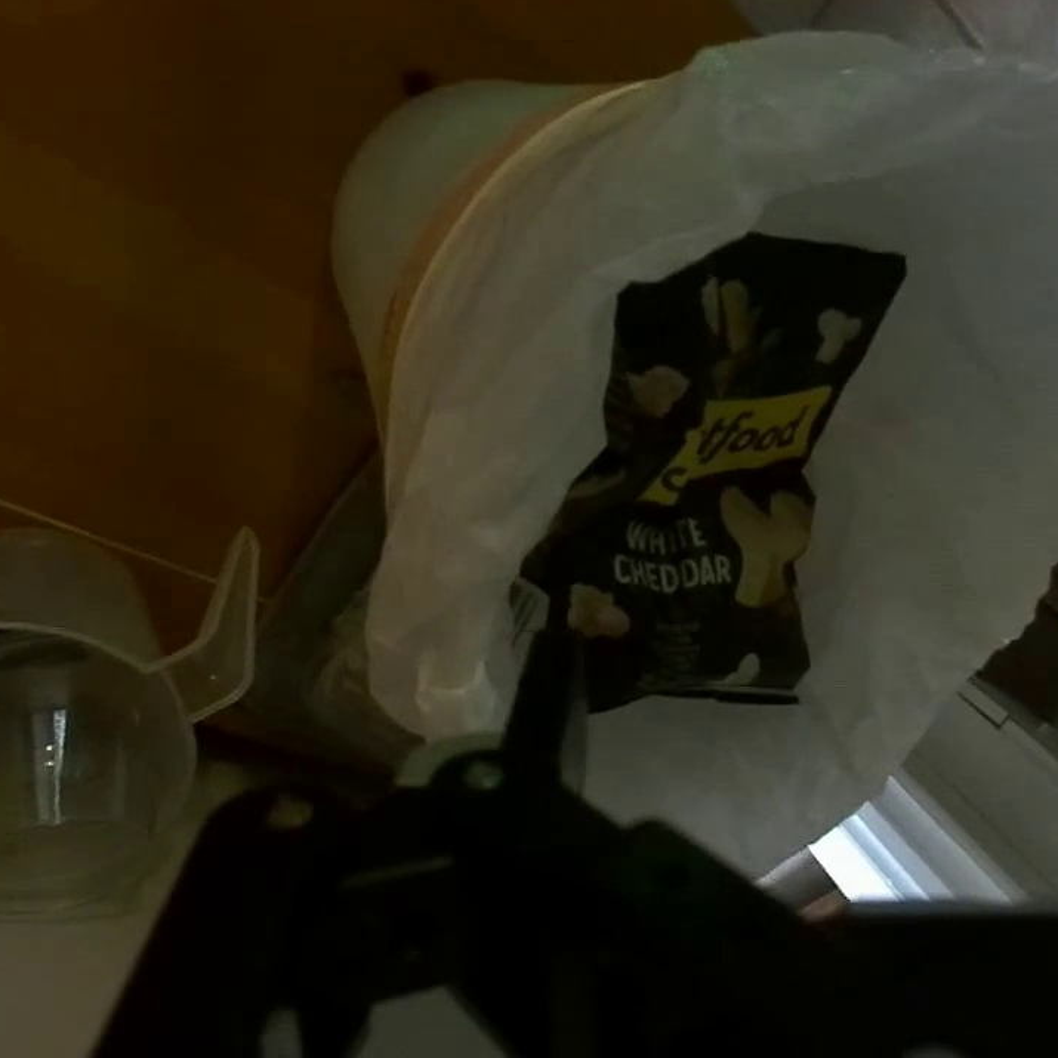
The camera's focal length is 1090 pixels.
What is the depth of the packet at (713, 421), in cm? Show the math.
Physical size ≈ 15.8 cm
Opposite edges: (646, 696), (759, 235)
Size in pixels = √((759 - 646)² + (696 - 235)²) = 475 px
Depth = focal length × physical size / size in pixels = 1090 × 15.8 / 475 = 36.3 cm
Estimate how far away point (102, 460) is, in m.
0.507
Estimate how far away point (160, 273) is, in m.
0.483
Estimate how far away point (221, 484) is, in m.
0.535
